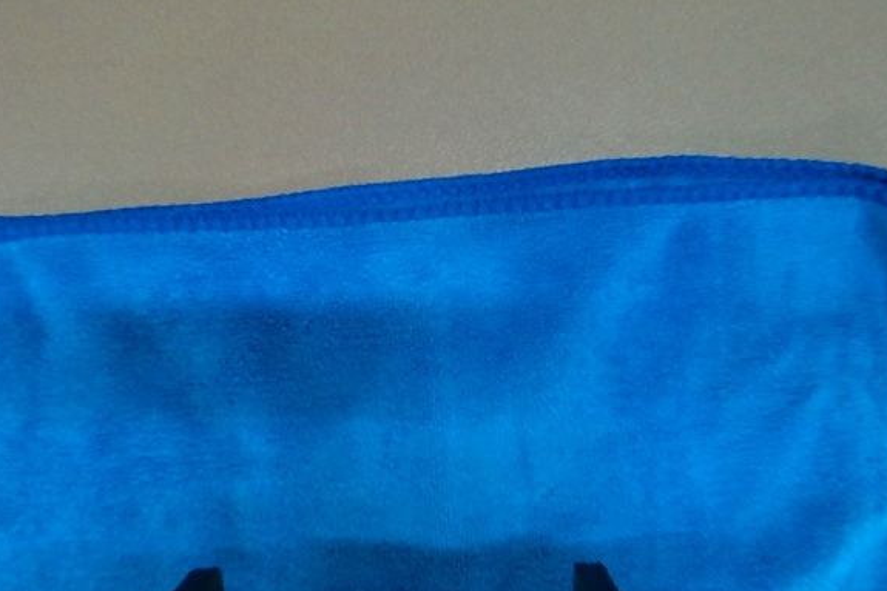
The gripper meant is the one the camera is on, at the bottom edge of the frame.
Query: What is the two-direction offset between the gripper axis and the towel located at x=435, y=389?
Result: right 1.0 centimetres and up 5.1 centimetres
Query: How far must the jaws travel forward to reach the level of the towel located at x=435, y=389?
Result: 0.7 centimetres
